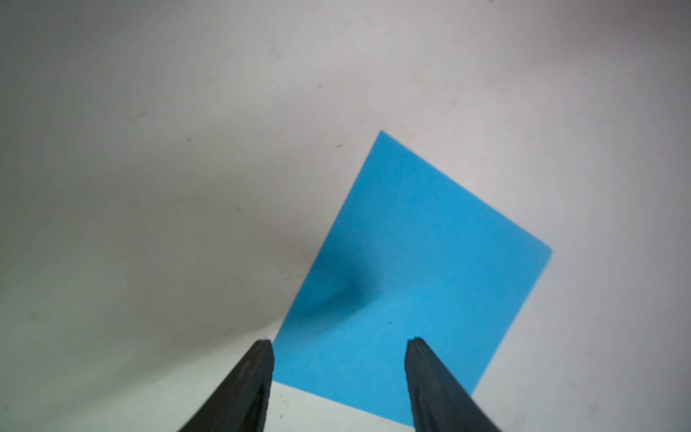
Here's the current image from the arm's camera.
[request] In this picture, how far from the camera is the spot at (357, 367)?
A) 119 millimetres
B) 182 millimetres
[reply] A
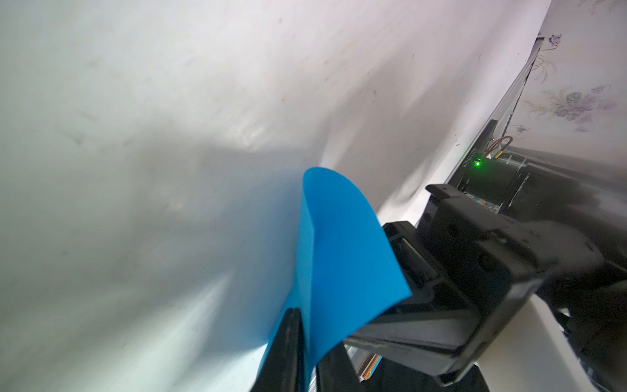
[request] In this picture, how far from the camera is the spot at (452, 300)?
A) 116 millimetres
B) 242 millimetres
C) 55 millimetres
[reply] A
